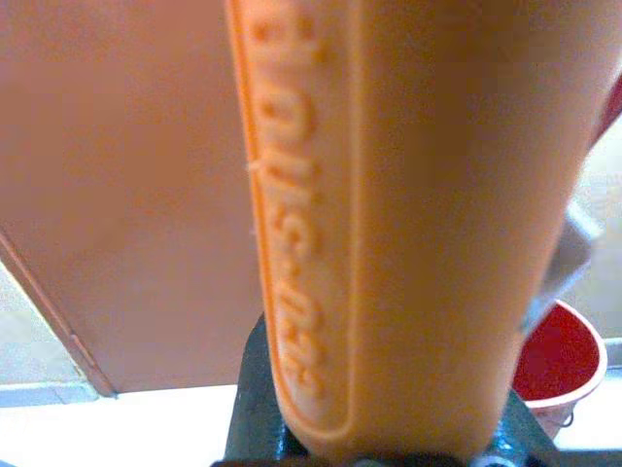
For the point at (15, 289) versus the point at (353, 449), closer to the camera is the point at (353, 449).
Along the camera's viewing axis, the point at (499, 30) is 0.040 metres out.
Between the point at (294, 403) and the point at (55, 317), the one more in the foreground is the point at (294, 403).
